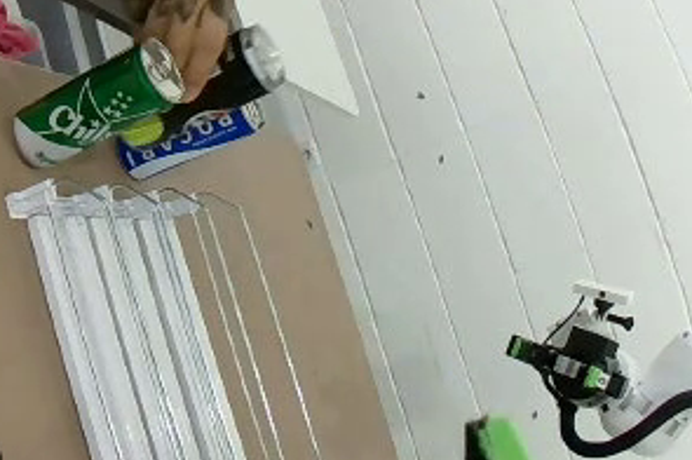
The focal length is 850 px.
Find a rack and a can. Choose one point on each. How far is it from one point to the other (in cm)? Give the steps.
Rack: at (153, 278), depth ≈ 73.1 cm
Can: at (137, 83), depth ≈ 58.2 cm
Offset in the image plane ≈ 15.0 cm
Depth offset = 73.1 - 58.2 = 14.9 cm
Total distance = √(offset in the image plane² + depth offset²) = √(15.0² + 14.9²) = 21.1 cm
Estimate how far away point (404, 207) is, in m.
2.151
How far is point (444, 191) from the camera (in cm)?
211.9
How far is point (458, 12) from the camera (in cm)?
213.7
